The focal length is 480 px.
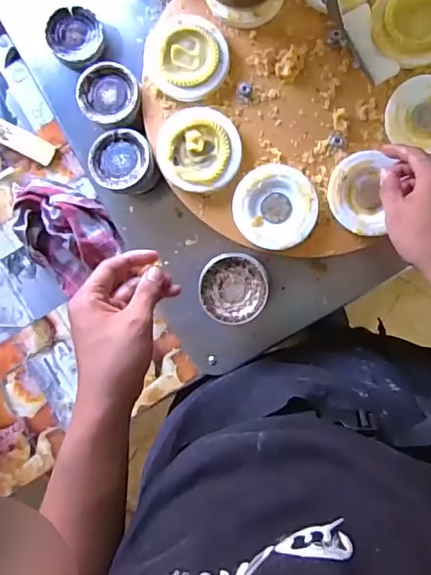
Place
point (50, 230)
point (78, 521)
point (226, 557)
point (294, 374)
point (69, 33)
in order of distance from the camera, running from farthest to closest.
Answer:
point (50, 230)
point (69, 33)
point (294, 374)
point (78, 521)
point (226, 557)

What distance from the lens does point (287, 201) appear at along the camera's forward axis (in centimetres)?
55.5

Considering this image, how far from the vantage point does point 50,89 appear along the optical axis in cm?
66.7

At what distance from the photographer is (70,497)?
0.412 metres

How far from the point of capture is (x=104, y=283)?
0.470 metres

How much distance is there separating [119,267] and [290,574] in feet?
1.046

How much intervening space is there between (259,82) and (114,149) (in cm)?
19.6

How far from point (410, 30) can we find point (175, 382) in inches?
22.10

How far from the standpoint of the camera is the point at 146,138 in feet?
1.925

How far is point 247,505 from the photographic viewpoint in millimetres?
322

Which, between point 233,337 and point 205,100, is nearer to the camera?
point 205,100

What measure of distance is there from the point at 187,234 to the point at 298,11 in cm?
31.5

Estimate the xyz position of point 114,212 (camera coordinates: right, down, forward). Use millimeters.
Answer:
(-127, -105, 650)

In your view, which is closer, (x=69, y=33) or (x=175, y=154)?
(x=175, y=154)

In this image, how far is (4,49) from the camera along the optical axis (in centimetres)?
71.6

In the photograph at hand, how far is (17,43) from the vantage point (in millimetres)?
662

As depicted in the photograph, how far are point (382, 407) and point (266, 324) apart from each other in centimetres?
21.5

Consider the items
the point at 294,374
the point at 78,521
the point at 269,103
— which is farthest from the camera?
the point at 269,103

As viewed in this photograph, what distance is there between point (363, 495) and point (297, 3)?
1.796 ft

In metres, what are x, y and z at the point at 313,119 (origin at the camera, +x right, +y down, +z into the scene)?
(0.122, -0.209, 0.554)

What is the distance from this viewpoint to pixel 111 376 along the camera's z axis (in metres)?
0.429

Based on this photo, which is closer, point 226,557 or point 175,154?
point 226,557

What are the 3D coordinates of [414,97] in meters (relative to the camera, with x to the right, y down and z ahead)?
(0.238, -0.228, 0.515)
